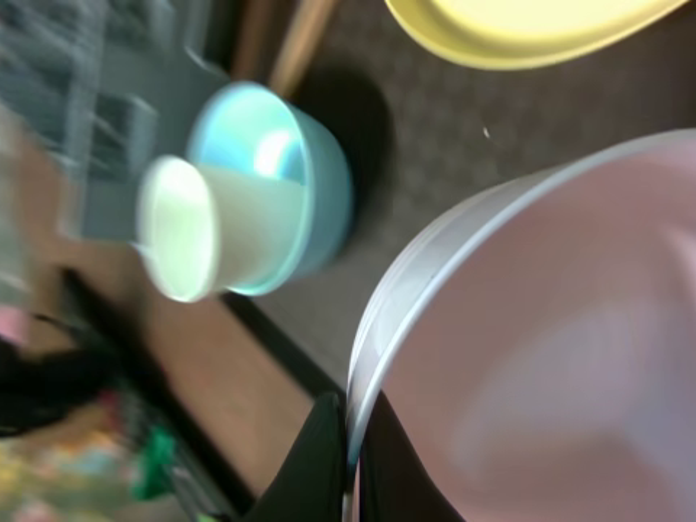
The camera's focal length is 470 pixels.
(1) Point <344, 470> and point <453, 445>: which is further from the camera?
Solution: point <453, 445>
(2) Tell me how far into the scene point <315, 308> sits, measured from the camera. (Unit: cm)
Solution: 30.6 centimeters
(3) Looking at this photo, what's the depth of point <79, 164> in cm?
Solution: 31.8 centimeters
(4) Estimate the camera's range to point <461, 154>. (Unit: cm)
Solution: 23.0 centimeters
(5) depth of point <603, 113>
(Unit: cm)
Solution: 18.7 centimeters
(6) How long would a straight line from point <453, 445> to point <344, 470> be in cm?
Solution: 6.6 centimeters
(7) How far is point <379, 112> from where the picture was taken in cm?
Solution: 26.4 centimeters
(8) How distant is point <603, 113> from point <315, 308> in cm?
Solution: 19.3 centimeters
